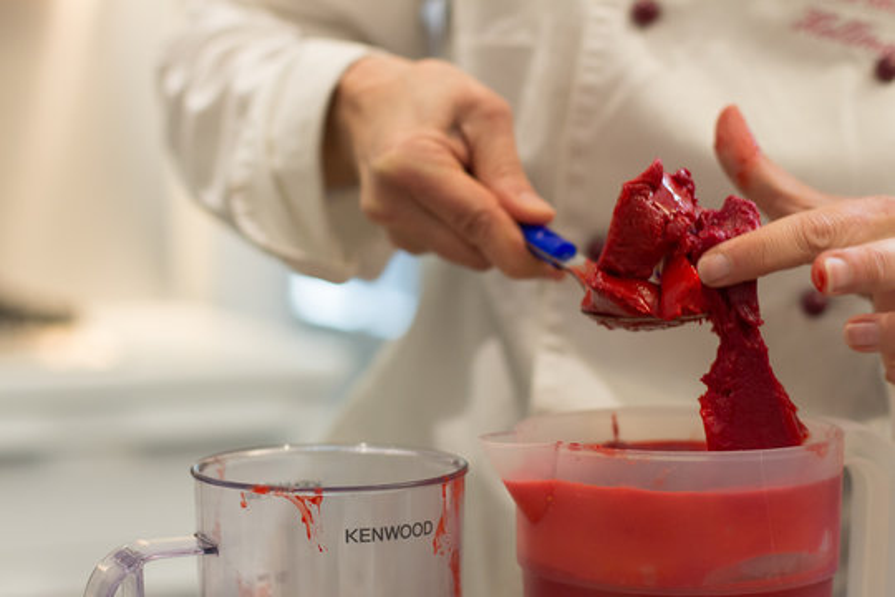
The estimated distance from the surface at (x=566, y=82) to the jacket cuff seen at (x=300, y=173) is 14 cm.
The camera is separated from the jacket cuff seen at (x=300, y=173) by 79 cm.
Comparing the surface at (x=211, y=156) and the surface at (x=721, y=95), the more distant object is the surface at (x=211, y=156).
From the viewpoint of this photo, the surface at (x=745, y=317) is 58 cm away.
The surface at (x=566, y=82) lies at roughly 78 cm from the camera.
